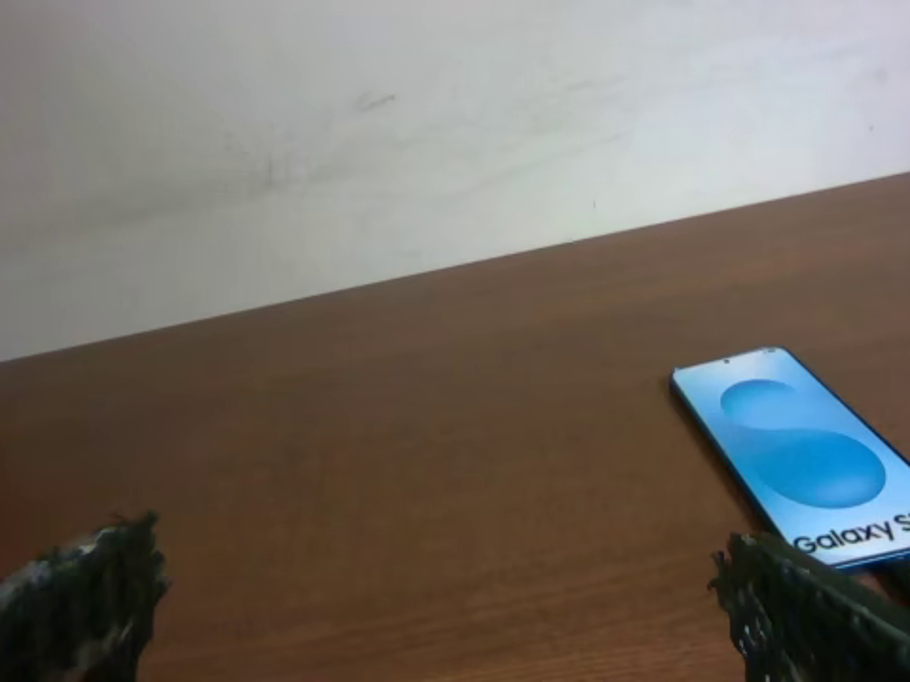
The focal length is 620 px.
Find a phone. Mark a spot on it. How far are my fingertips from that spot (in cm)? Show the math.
Where the fingertips would meet: pixel (446, 560), depth ≈ 9.5 cm
Phone: pixel (850, 502), depth ≈ 27.8 cm
Ahead = object depth − fingertip depth = 27.8 − 9.5 = 18.3 cm
Right of the fingertips ≈ 18.2 cm
Down from the fingertips ≈ 4.0 cm
Total distance = √(ahead² + right² + down²) = √(18.3² + 18.2² + 4.0²) = 26.1 cm
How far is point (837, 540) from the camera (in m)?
0.263
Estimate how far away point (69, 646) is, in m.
0.075
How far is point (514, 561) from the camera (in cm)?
30.1
